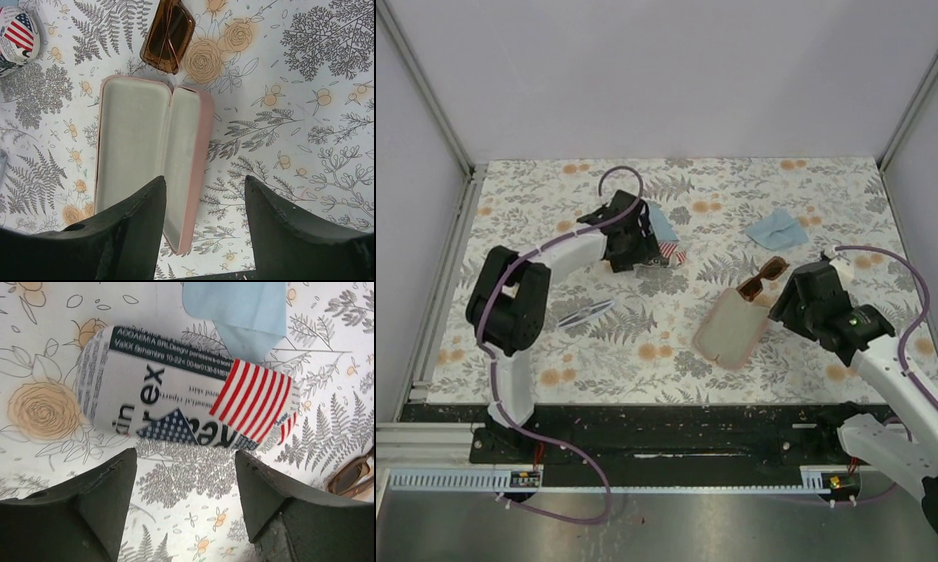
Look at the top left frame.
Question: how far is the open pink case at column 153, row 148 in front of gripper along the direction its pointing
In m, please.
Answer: Looks like 0.106m.

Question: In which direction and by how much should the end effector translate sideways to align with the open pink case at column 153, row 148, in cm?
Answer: Estimate: 5.9cm to the left.

